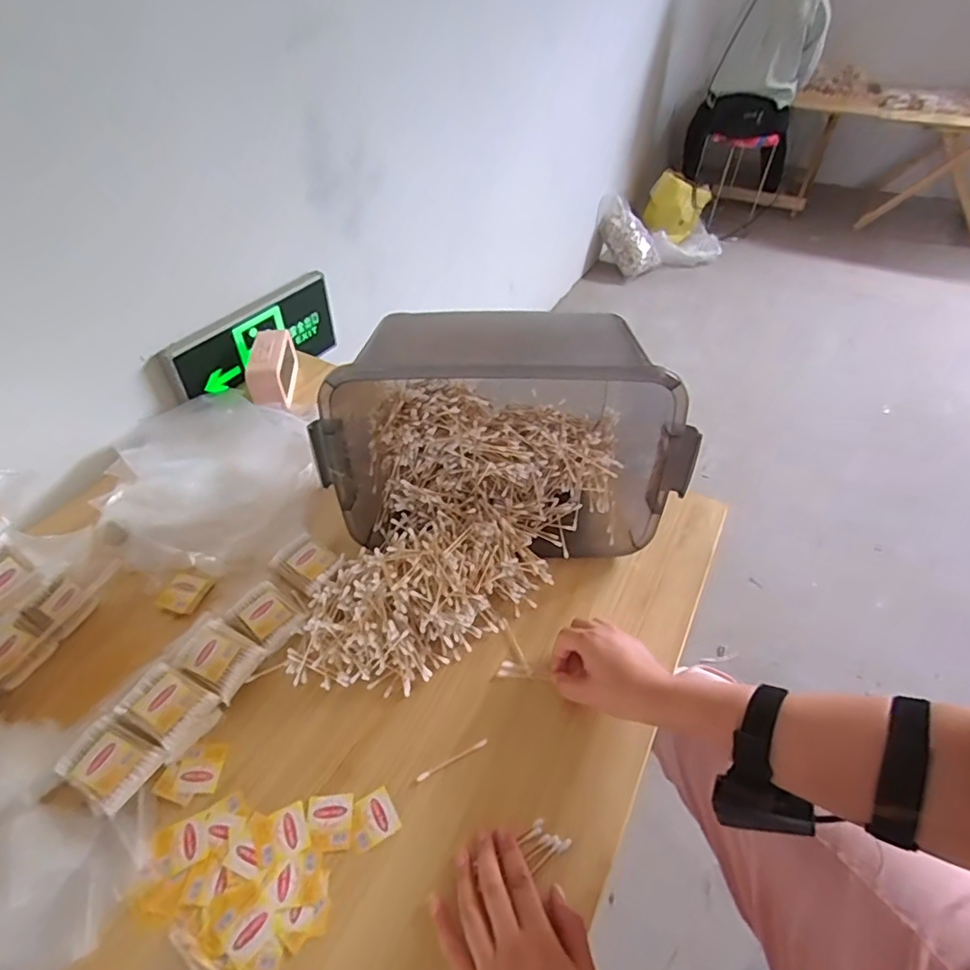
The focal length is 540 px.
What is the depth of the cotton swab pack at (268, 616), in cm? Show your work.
Endpoints: (240, 598), (289, 639)
True size ≈ 7.0 cm
Size in the image = sqrt((289 - 240)^2 + (639 - 598)^2) = 64 px
Depth = focal length * true size / size in the image = 540 * 7.0 / 64 = 59.1 cm
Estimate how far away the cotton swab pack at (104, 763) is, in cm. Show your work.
Endpoints: (152, 744), (92, 809)
True size ≈ 7.9 cm
Size in the image = sqrt((152 - 92)^2 + (809 - 744)^2) = 88 px
Depth = focal length * true size / size in the image = 540 * 7.9 / 88 = 48.5 cm
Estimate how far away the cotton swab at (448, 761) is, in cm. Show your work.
Endpoints: (414, 782), (488, 740)
True size ≈ 7.9 cm
Size in the image = sqrt((488 - 414)^2 + (782 - 740)^2) = 85 px
Depth = focal length * true size / size in the image = 540 * 7.9 / 85 = 50.2 cm
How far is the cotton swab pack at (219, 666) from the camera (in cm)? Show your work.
Endpoints: (186, 634), (248, 679)
True size ≈ 7.7 cm
Size in the image = sqrt((248 - 186)^2 + (679 - 634)^2) = 77 px
Depth = focal length * true size / size in the image = 540 * 7.7 / 77 = 54.0 cm
